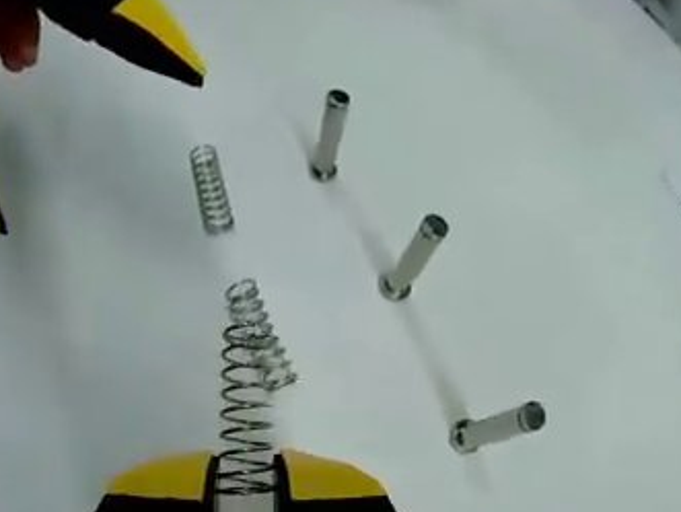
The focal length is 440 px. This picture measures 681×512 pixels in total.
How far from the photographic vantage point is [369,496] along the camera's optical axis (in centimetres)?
8.4

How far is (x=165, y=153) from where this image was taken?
24.4 centimetres

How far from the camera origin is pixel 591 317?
24.6cm

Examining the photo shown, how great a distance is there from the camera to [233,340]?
0.634 ft

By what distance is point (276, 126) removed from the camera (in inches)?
10.64

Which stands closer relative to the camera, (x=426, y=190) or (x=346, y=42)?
(x=426, y=190)

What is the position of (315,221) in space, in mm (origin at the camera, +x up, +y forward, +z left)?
(19, 238, 13)

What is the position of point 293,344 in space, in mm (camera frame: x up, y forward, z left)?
(-41, 201, 21)

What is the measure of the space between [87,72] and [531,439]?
0.383 meters

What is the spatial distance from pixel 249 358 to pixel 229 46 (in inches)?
9.76

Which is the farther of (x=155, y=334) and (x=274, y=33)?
(x=274, y=33)

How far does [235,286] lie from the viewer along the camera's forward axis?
8.23 inches

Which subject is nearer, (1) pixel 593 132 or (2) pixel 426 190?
(2) pixel 426 190

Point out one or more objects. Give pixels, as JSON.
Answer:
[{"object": "thin wire spring", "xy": [245, 393]}]

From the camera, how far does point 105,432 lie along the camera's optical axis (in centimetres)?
16.1

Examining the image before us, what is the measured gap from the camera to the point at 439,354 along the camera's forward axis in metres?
0.213

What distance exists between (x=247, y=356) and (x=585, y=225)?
0.253 metres

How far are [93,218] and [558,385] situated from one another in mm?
278
